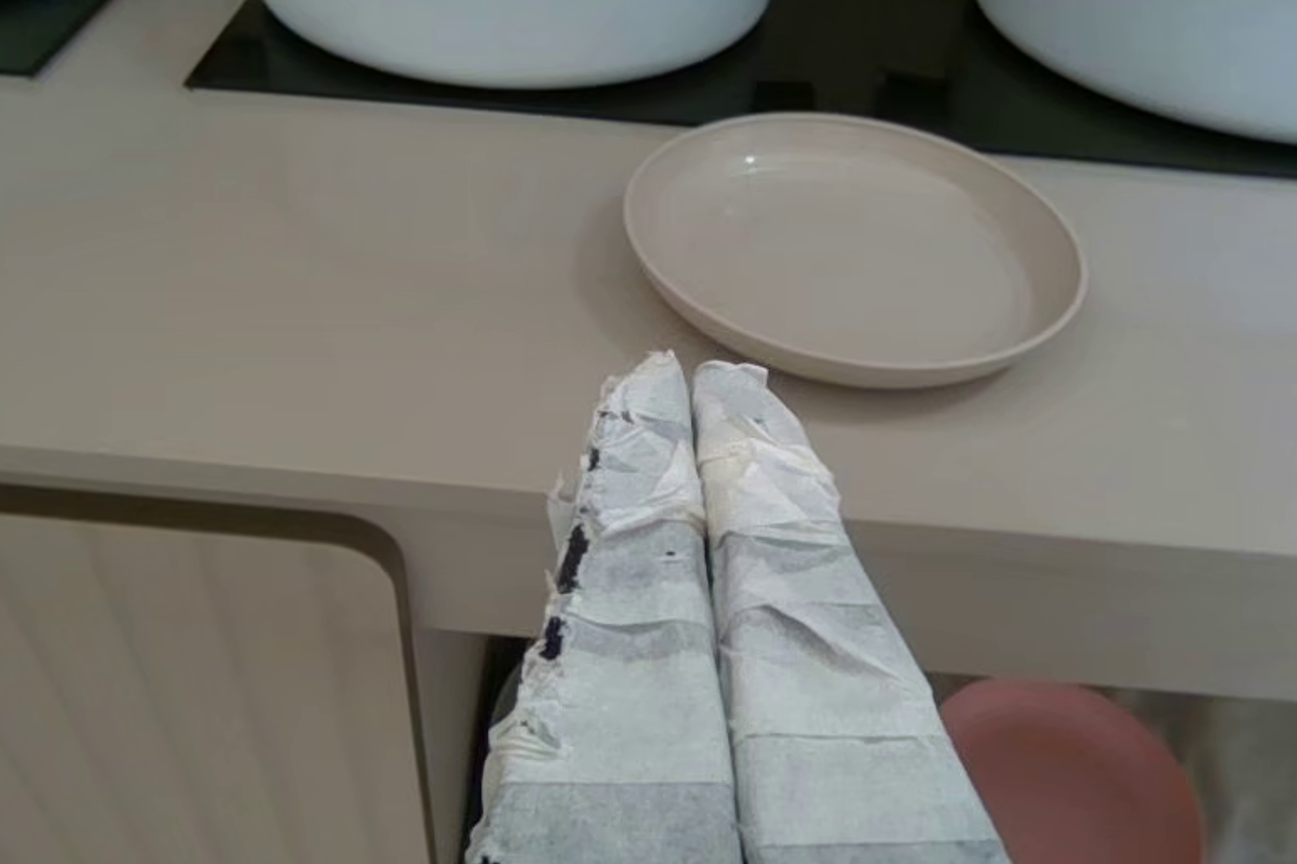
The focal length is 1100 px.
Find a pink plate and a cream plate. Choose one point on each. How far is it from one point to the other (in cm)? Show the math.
Pink plate: pixel (1084, 784), depth ≈ 77.4 cm
Cream plate: pixel (844, 244), depth ≈ 50.6 cm
Difference in the image plane ≈ 40.2 cm
Depth difference = 77.4 − 50.6 = 26.8 cm
Distance = √(difference in the image plane² + depth difference²) = √(40.2² + 26.8²) = 48.3 cm
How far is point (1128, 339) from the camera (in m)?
0.469
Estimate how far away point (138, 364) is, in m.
0.421
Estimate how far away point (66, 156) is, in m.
0.525
